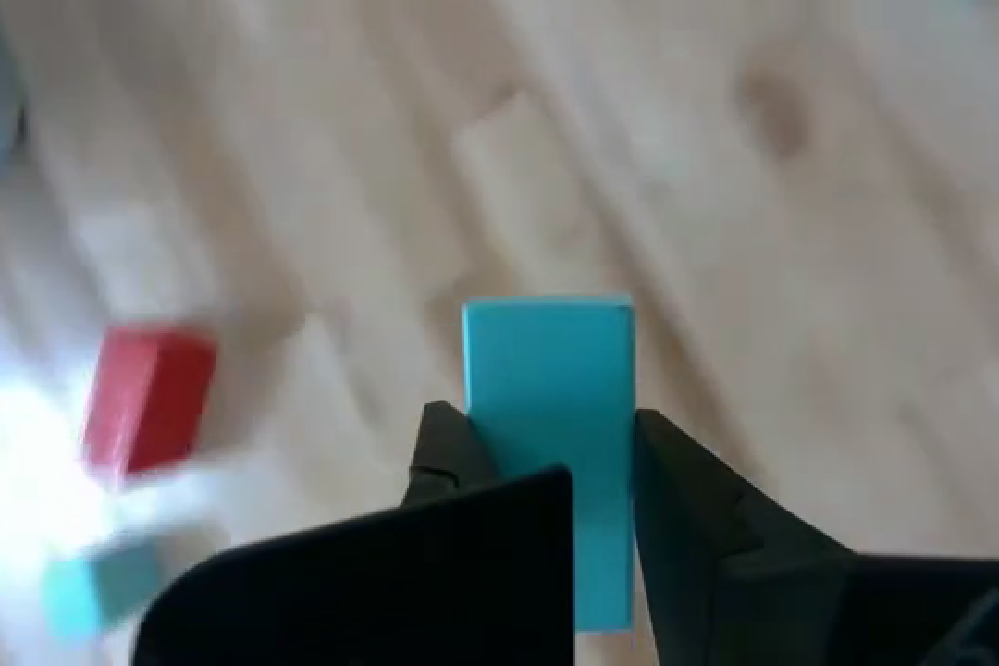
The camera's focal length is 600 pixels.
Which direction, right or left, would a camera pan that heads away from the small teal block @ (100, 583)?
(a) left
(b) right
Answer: b
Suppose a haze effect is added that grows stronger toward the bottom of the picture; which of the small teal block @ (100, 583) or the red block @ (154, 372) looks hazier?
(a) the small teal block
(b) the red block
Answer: a
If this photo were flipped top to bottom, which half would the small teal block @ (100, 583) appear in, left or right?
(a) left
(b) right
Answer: a
